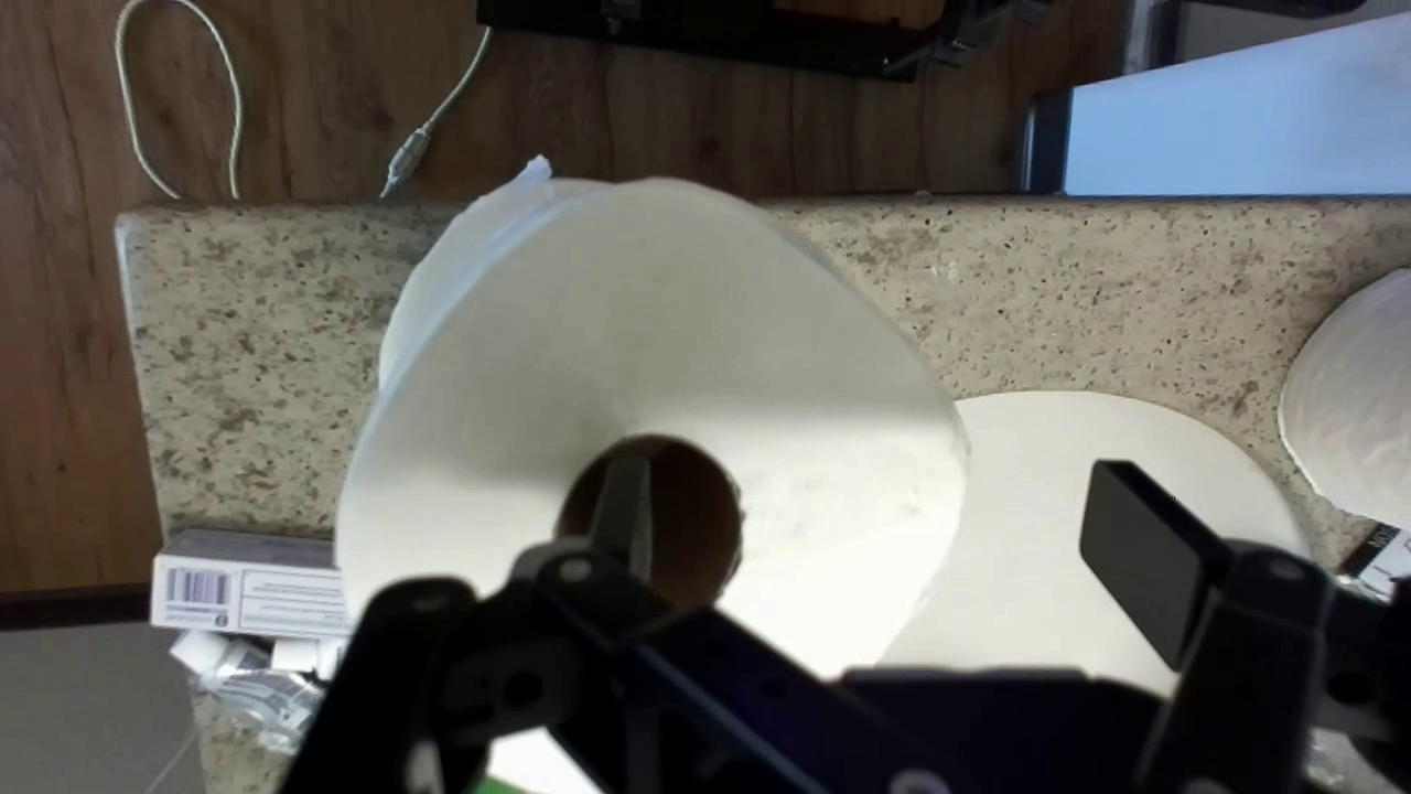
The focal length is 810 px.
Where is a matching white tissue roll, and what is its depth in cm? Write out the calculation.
Pixel: (1345, 406)
Opposite edges: (1344, 302), (1344, 510)
Span in pixels = 510 − 302 = 208 px
Physical span ≈ 11.2 cm
Depth = focal length × physical span ÷ span in pixels = 810 × 11.2 ÷ 208 = 43.6 cm
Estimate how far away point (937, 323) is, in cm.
40.9
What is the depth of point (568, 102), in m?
1.161
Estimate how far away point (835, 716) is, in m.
0.079
